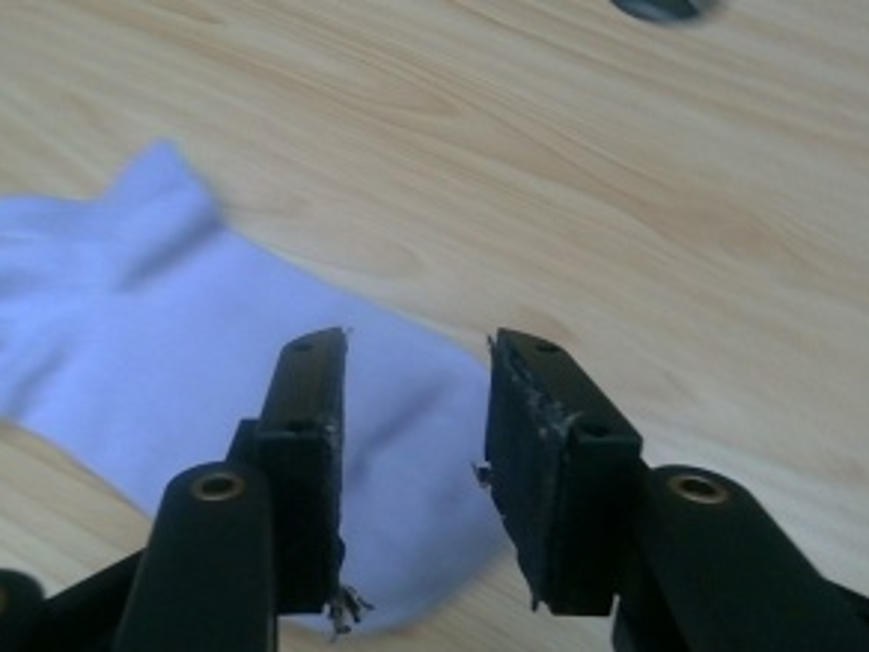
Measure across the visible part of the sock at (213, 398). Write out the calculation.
Actual size ≈ 8.3 cm
Endpoints: (150, 513), (288, 263)
Size in pixels = √((288 - 150)² + (513 - 263)²) = 286 px
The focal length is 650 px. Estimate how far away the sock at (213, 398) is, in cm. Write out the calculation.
Distance from the camera = focal length · actual size / size in pixels = 650 · 8.3 / 286 = 18.9 cm
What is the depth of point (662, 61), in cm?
23.8
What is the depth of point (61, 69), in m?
0.236
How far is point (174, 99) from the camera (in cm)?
23.0
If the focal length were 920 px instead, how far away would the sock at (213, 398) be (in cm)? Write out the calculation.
Distance from the camera = focal length · actual size / size in pixels = 920 · 8.3 / 286 = 26.7 cm
